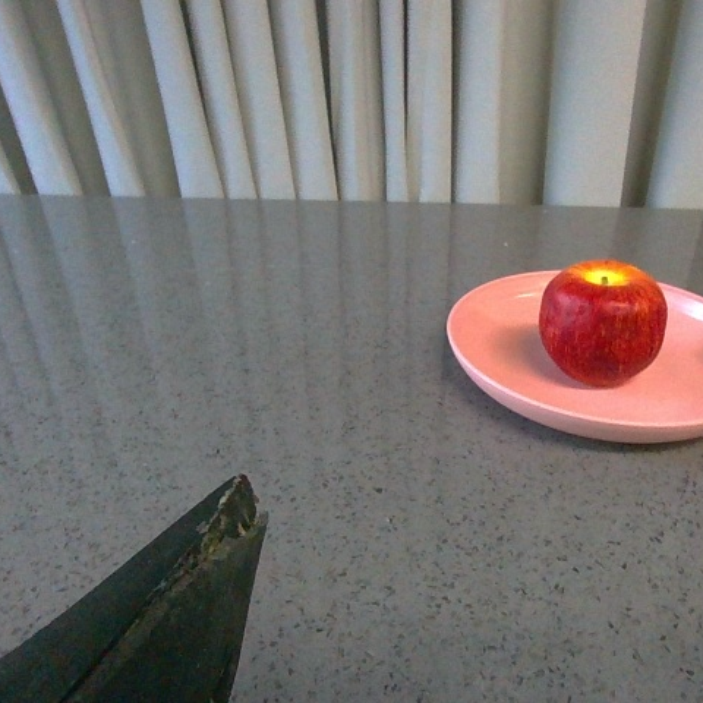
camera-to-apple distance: 308mm
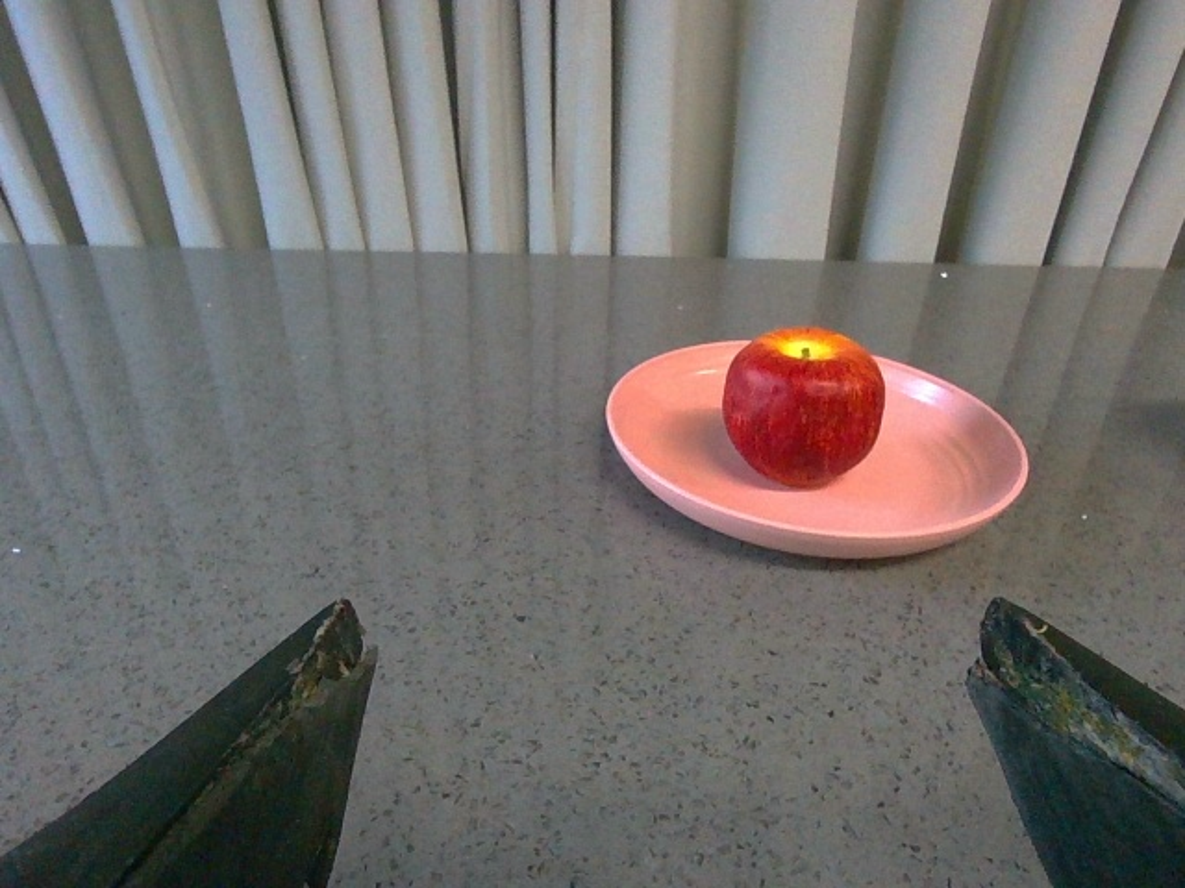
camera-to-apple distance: 308mm
